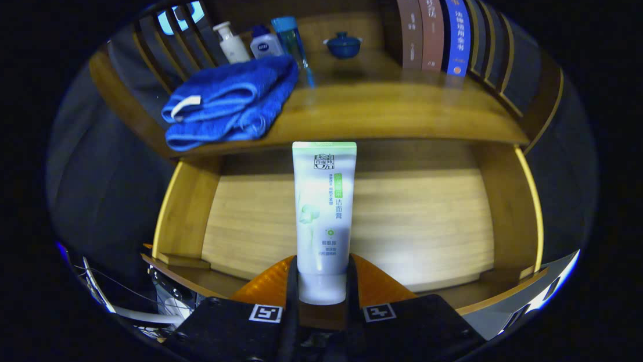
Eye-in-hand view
Which is closer to where the photo was taken from, the worktop located at 390,111 or the open drawer located at 430,221? Answer: the worktop
How far into the scene is the folded blue towel located at 230,105, counting from the camera? Roughly is fine. Spell it out. Answer: eighteen centimetres
I'd like to know the width of the tube located at 324,210. Roughly is fine. Spell it out. Answer: three centimetres
which is nearer, the small blue lidded pot located at 343,44 or the tube located at 324,210 Answer: the tube
